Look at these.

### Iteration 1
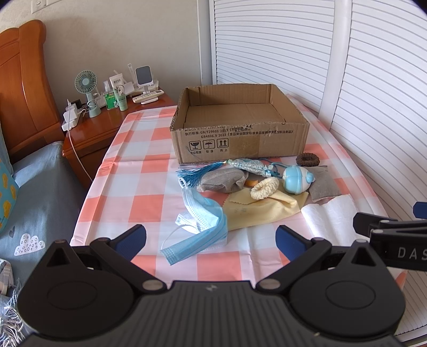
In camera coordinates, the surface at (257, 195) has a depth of 287 mm.
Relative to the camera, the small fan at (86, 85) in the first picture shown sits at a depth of 648 mm.

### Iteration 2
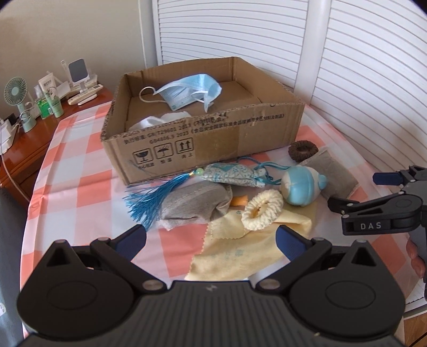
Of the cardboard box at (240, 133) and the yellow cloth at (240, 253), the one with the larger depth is the cardboard box.
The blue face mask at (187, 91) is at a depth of 333 mm.

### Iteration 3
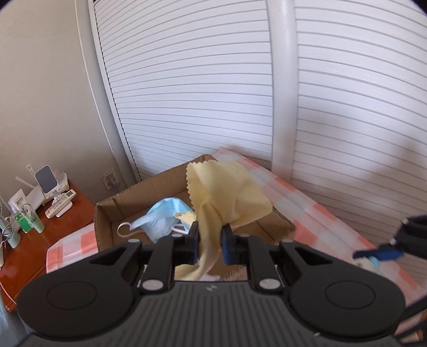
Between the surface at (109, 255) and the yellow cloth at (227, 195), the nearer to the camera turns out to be the surface at (109, 255).

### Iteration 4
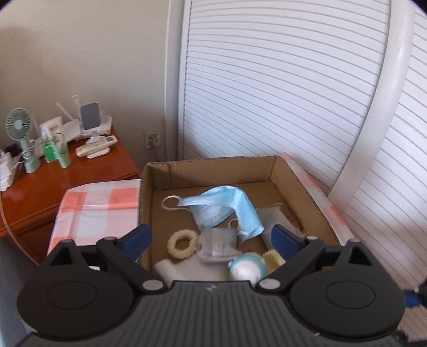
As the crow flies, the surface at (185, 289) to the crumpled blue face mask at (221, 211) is 250 mm.
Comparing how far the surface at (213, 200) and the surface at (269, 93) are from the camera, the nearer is the surface at (213, 200).

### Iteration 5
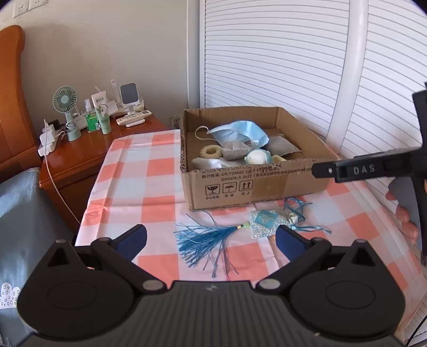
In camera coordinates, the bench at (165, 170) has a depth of 386 mm.
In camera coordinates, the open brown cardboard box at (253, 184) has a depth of 285 mm.
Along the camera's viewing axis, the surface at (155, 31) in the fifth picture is 724 mm out.

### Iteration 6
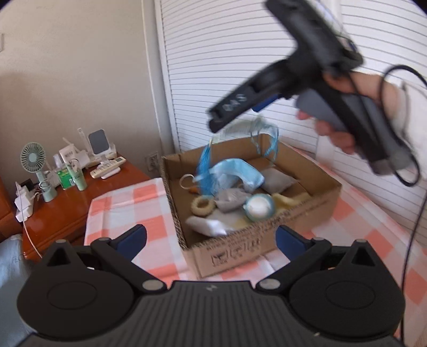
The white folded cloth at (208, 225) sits 256 mm from the camera.
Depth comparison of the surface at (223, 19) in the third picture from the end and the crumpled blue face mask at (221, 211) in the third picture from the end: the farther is the surface at (223, 19) in the third picture from the end.
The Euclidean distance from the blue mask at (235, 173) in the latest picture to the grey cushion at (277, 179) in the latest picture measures 81 mm.
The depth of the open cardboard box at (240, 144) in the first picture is 351 mm.
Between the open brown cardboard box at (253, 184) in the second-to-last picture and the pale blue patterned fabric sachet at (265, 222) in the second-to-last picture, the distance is 59 mm.
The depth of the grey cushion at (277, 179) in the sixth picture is 355 mm.
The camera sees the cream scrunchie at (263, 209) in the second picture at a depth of 190 mm.
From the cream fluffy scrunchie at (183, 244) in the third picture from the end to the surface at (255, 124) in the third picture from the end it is 442 mm.
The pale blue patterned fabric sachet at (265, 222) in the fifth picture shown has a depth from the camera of 264 mm.
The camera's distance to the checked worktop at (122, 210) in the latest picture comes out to 385 mm.
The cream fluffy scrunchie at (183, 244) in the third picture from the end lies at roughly 265 mm from the camera.
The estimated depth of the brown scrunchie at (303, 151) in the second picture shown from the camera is 266 mm.
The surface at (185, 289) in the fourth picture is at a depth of 58 mm.
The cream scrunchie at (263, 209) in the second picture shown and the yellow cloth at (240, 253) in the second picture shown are 49 mm apart.
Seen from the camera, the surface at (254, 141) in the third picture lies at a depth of 499 mm.
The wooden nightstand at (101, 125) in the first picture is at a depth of 659 mm.
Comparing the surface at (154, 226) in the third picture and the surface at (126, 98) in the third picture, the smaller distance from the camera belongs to the surface at (154, 226) in the third picture.
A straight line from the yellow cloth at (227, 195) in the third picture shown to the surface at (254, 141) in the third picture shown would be 387 mm long.
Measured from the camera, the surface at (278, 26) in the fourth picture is 371 mm away.
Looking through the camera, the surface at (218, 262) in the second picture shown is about 168 mm away.
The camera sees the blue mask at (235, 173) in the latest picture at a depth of 383 mm.
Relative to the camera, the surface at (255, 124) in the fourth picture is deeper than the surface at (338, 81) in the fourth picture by 255 mm.
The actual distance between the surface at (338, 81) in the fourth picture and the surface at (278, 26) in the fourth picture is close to 210 mm.
